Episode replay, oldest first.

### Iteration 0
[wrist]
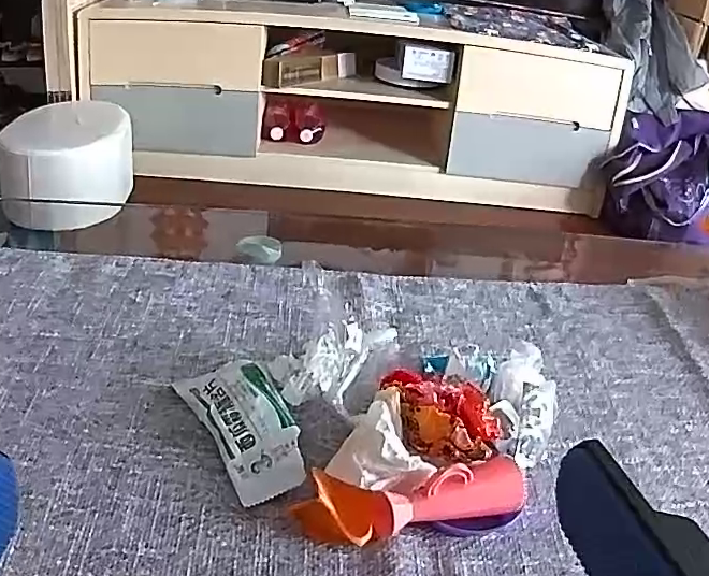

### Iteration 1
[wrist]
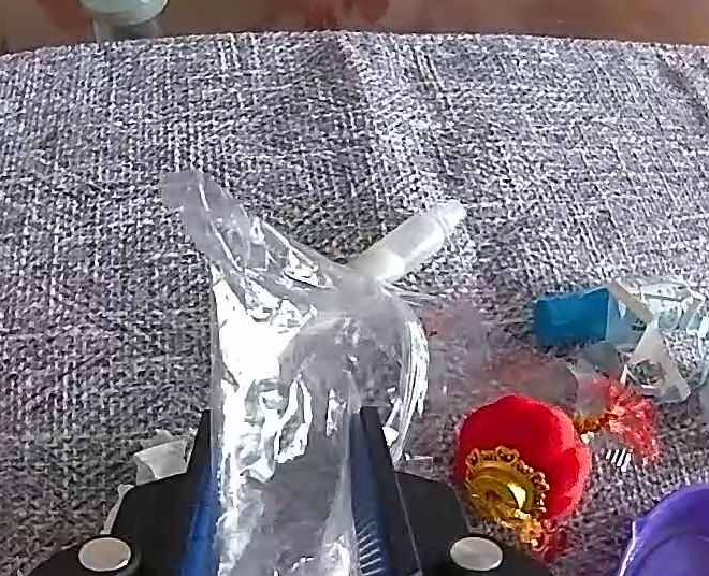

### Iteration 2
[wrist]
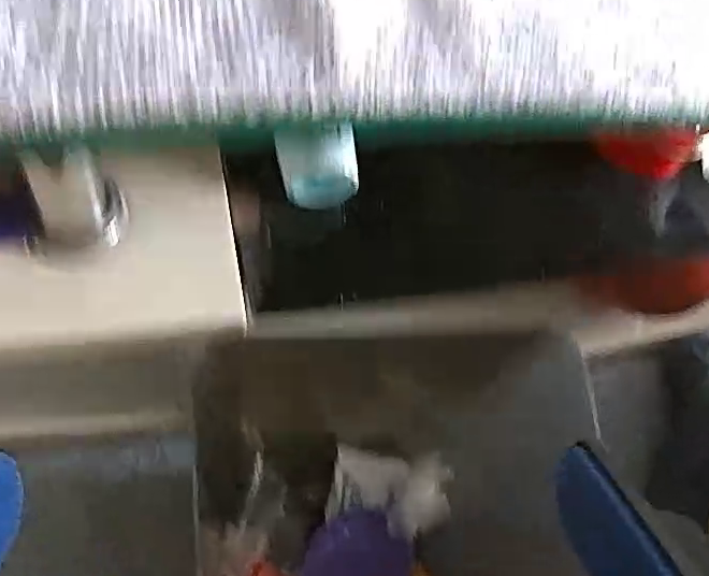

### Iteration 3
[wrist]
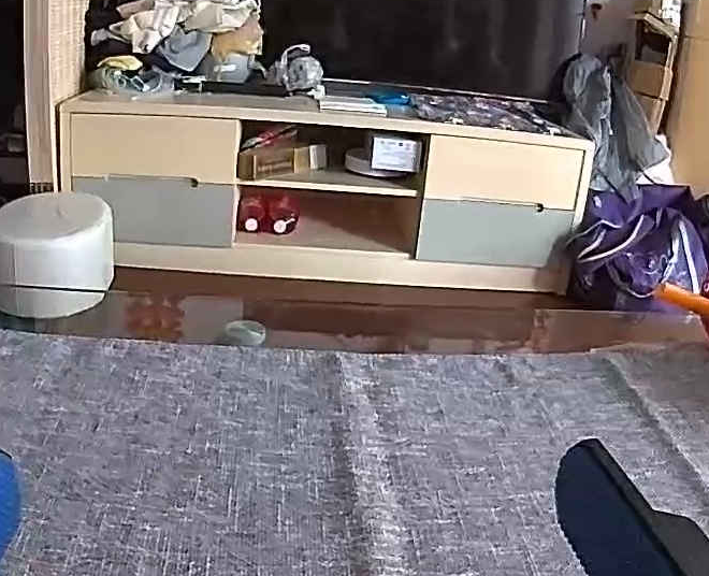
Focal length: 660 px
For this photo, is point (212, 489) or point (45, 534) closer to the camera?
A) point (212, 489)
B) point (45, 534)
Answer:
B
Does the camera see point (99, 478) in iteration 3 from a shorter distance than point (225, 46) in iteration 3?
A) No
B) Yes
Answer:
B
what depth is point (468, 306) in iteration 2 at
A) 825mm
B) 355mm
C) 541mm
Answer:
B
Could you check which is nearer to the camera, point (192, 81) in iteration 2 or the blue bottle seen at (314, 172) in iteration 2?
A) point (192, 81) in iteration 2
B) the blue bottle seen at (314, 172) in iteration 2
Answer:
A
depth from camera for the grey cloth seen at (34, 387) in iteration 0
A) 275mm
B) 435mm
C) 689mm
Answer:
B
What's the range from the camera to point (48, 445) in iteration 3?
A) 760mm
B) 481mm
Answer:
B
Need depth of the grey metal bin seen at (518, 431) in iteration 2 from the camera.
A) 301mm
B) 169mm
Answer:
A
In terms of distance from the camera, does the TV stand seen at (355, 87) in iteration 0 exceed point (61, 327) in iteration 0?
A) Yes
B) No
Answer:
A
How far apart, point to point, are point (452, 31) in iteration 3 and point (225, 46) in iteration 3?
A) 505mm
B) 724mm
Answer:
B
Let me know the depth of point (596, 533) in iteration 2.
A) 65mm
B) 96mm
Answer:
B
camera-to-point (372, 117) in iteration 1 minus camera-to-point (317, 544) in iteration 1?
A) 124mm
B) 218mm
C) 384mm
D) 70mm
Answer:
A
